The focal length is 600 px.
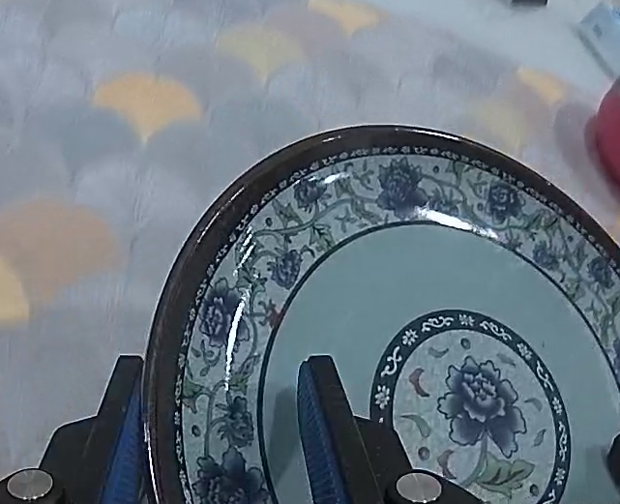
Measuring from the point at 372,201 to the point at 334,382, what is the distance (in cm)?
6.9

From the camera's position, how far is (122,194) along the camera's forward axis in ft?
0.877

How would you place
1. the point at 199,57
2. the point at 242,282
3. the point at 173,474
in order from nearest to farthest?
the point at 173,474 → the point at 242,282 → the point at 199,57

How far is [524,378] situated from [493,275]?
3.3 cm

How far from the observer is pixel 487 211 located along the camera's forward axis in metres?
0.183

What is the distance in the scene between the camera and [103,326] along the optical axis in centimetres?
23.2

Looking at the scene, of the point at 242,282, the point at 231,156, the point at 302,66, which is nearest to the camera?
the point at 242,282

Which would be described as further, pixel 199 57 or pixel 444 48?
pixel 444 48

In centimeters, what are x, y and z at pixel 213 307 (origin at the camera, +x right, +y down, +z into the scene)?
(-2.1, 1.2, 12.9)

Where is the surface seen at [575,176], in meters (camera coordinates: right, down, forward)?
(0.213, -0.056, 0.437)

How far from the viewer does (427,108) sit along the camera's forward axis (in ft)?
1.299

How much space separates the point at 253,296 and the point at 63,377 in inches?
4.72

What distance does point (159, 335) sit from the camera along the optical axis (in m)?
0.114

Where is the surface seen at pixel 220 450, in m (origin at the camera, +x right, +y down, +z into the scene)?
(-0.018, 0.042, 0.119)

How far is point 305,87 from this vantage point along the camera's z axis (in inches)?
14.10

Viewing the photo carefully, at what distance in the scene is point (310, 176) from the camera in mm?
155

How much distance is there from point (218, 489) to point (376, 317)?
0.063 meters

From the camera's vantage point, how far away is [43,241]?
23.8cm

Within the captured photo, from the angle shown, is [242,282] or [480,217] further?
[480,217]

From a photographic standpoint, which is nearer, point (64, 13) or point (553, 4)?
point (64, 13)

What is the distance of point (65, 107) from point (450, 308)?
0.219 meters

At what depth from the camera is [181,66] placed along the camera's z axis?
326 mm

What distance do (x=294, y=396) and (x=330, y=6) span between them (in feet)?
1.165
